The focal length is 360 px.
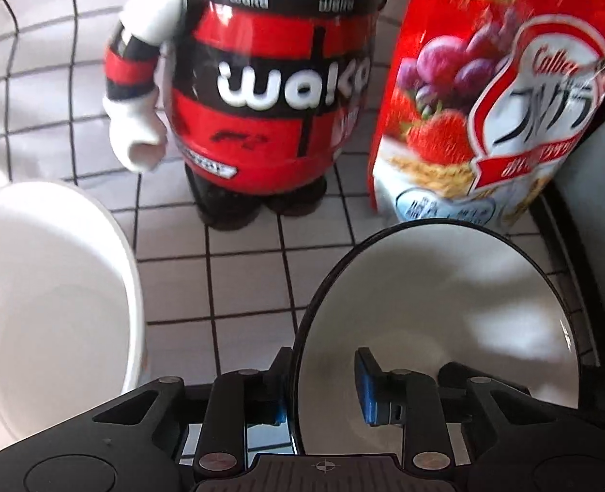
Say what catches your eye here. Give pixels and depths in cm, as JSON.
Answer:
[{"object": "larger plain white bowl", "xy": [23, 308], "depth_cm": 18.1}]

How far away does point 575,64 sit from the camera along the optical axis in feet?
0.45

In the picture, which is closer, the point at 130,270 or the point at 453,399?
the point at 453,399

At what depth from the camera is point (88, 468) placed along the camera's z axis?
5.0cm

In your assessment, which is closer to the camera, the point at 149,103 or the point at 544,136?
the point at 149,103

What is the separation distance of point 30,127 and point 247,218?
0.536 ft

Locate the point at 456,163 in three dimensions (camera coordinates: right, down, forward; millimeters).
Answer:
(71, -39, 156)

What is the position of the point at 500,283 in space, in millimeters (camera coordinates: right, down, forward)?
(95, 17, 155)

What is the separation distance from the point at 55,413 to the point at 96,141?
0.17m

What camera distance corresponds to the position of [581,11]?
10.1cm

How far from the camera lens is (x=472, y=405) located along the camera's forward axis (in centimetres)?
8.0

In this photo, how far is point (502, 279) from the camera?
0.15 meters

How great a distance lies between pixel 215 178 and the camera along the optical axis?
0.573ft

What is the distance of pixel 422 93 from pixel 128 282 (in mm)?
131

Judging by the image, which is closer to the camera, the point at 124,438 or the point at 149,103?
the point at 124,438

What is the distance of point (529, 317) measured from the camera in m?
0.15

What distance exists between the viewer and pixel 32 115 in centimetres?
17.5

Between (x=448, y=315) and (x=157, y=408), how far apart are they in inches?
5.77
